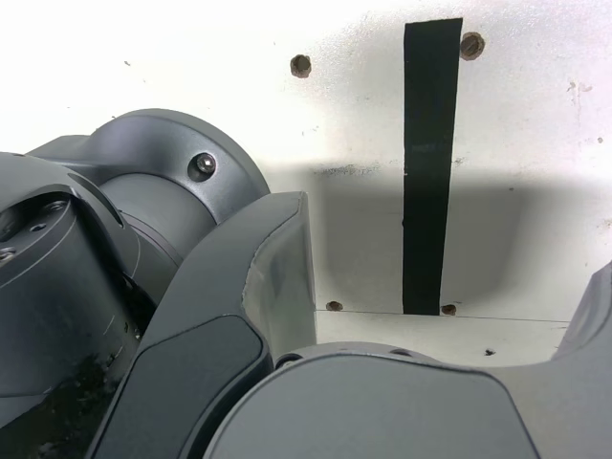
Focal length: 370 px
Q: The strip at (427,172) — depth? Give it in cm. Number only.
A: 16.6
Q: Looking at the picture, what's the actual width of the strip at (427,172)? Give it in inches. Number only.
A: 0.8
